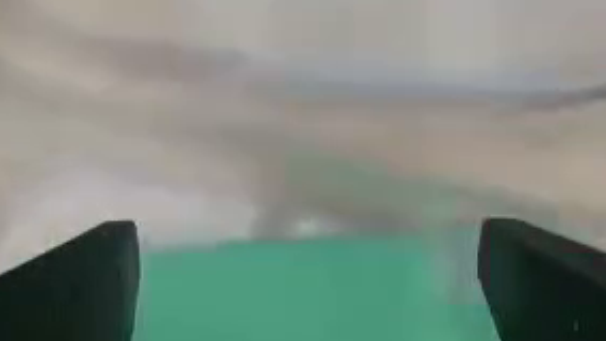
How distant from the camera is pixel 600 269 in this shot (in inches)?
3.35

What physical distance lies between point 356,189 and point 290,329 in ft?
0.141

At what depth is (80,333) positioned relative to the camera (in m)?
0.078

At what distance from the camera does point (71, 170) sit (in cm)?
20.8

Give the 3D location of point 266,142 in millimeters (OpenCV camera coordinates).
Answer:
(-11, -8, 207)

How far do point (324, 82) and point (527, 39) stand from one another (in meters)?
0.060

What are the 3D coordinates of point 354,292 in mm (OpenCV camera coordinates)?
(13, 33, 192)

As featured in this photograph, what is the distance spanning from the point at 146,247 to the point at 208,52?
6.4 centimetres

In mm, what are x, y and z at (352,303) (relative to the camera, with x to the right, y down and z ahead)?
(13, 35, 192)

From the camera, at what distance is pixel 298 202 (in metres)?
0.201

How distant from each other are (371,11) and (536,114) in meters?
0.057

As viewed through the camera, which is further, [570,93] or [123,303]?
[570,93]

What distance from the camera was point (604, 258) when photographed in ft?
0.294

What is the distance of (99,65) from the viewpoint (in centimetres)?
21.7

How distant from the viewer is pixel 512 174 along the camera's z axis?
20.0 centimetres

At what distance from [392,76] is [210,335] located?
3.60 inches

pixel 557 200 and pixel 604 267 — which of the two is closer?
pixel 604 267

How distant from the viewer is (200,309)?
193mm

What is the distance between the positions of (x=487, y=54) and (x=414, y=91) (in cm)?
2.4

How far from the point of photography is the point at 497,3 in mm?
213
